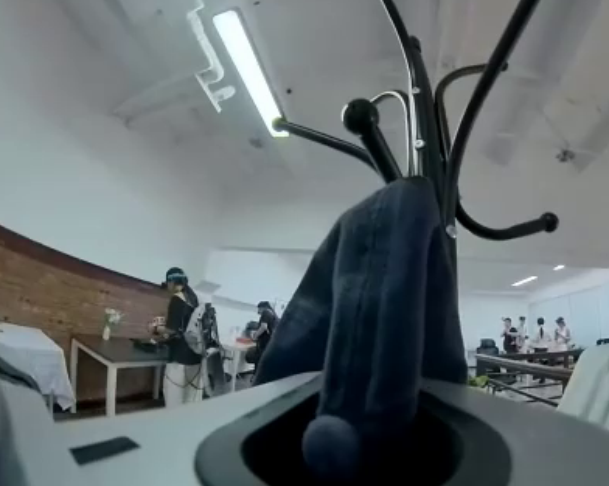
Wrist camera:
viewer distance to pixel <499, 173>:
2.519 metres
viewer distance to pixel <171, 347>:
2.051 metres
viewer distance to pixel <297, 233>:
3.270 metres
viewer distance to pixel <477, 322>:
4.100 metres
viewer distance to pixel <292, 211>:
3.362 metres
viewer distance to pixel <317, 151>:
3.018 metres
